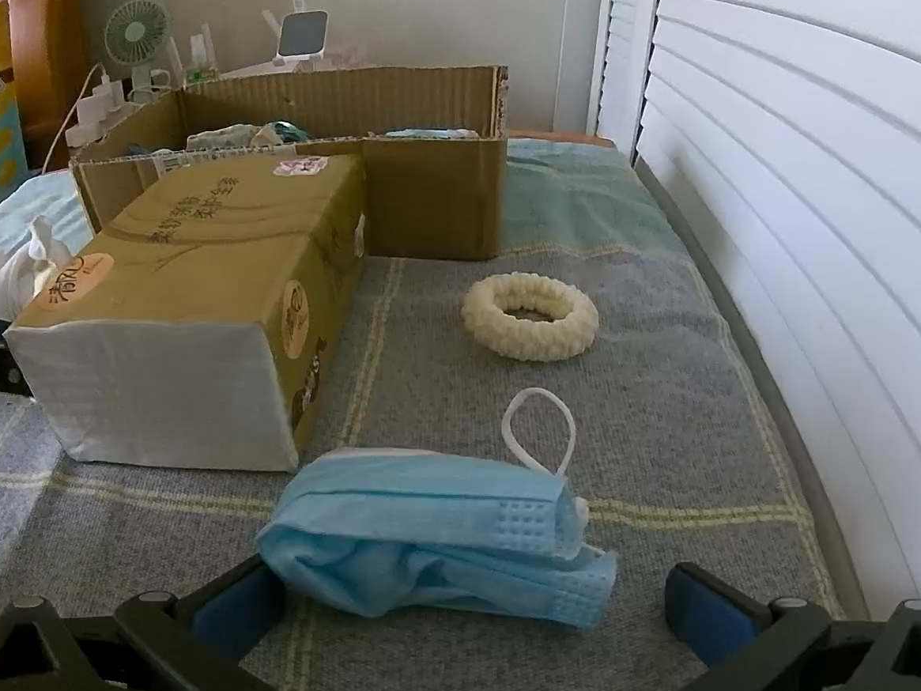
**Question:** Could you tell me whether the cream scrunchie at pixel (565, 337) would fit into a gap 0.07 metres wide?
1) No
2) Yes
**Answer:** 2)

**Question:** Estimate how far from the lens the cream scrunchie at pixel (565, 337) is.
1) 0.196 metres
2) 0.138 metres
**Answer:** 1)

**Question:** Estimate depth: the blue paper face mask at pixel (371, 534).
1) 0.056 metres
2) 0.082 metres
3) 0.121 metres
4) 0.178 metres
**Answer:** 3)

